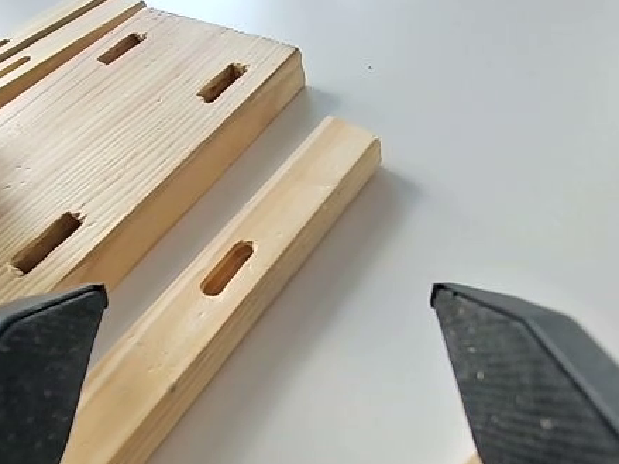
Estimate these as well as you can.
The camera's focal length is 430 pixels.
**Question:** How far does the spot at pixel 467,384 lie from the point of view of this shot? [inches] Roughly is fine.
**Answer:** Looks like 3 inches.

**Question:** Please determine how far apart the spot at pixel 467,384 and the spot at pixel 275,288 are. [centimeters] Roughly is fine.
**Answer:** 11 centimeters or so.

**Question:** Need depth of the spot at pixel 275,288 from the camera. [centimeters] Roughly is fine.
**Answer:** Its depth is about 18 centimeters.

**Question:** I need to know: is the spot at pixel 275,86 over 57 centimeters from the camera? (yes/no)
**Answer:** No.

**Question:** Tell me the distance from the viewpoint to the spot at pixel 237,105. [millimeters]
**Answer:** It's 237 millimeters away.

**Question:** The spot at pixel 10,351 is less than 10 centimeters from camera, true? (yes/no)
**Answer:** Yes.

